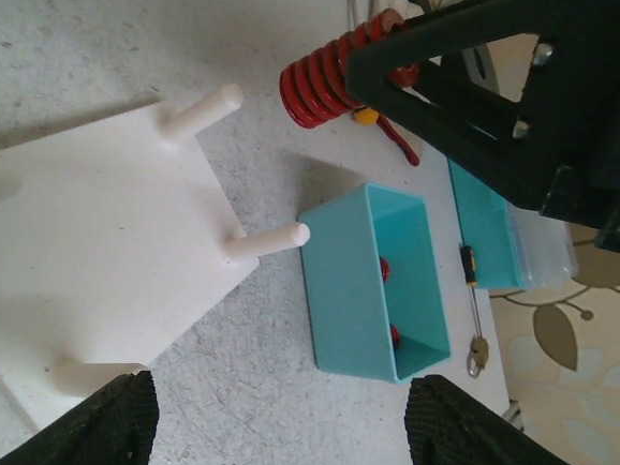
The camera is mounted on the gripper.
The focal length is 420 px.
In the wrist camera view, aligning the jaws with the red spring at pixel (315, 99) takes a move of 1.1 cm right and 5.4 cm up.
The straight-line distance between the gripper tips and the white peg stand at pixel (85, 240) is 14.5 cm.
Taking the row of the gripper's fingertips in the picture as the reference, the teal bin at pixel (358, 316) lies above it.
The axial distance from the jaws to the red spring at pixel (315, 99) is 10.6 cm.
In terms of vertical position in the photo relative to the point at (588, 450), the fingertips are further up.
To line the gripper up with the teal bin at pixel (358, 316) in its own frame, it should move 5.1 cm right and 10.1 cm down.
